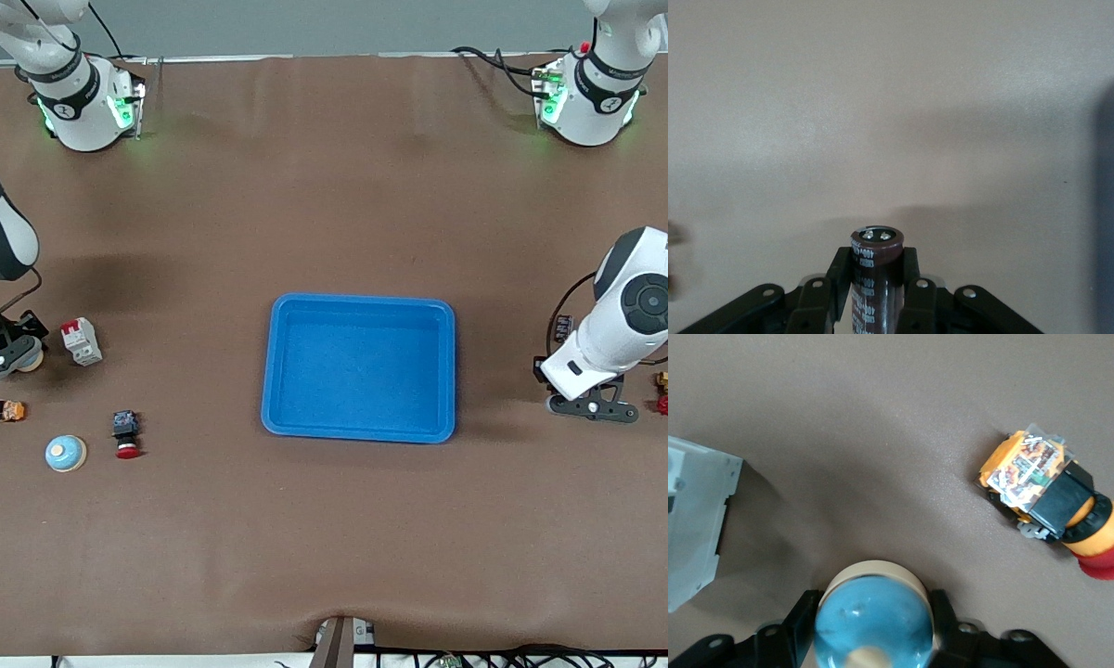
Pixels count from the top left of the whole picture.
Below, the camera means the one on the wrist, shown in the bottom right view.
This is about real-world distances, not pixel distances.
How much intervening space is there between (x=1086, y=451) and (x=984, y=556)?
3.04 inches

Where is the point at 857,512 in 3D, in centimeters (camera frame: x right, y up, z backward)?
(-1.9, -0.6, -14.6)

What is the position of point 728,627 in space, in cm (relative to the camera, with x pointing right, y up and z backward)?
(-9.4, -7.3, -15.4)

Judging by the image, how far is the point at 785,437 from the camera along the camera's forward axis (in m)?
0.140

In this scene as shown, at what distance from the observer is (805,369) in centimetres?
13.6

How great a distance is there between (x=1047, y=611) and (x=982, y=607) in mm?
38

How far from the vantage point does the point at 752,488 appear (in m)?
0.144

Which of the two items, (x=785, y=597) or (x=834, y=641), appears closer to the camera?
(x=834, y=641)

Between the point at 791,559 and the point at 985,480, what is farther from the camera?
the point at 791,559

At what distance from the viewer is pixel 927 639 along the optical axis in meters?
0.122

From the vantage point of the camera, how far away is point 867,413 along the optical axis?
0.455 feet

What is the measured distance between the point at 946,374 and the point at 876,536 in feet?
0.301

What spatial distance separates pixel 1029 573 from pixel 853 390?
138 millimetres

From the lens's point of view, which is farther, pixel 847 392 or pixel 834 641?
pixel 847 392

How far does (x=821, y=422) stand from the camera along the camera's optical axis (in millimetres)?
139

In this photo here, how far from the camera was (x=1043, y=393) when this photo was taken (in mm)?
137

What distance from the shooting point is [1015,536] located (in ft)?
0.481
